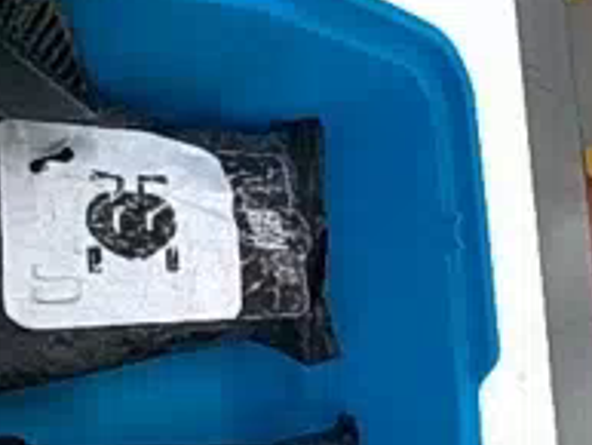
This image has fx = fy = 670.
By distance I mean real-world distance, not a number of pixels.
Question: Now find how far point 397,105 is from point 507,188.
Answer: approx 17.5 centimeters

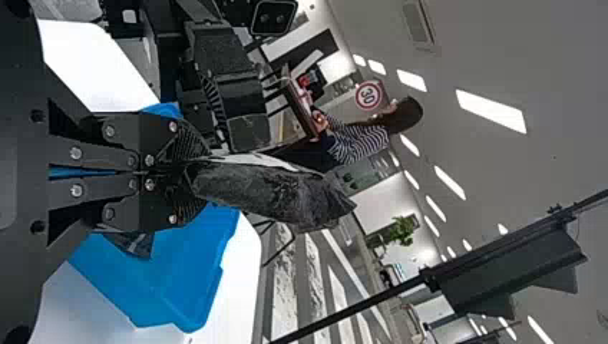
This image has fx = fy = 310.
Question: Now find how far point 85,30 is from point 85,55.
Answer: approx 7.4 centimeters

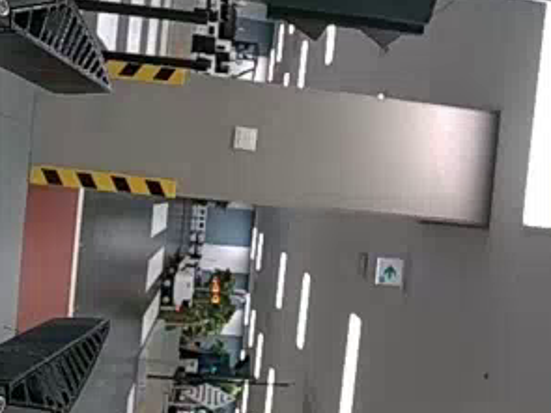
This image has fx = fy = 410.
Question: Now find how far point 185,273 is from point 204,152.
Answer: approx 733.8 centimeters

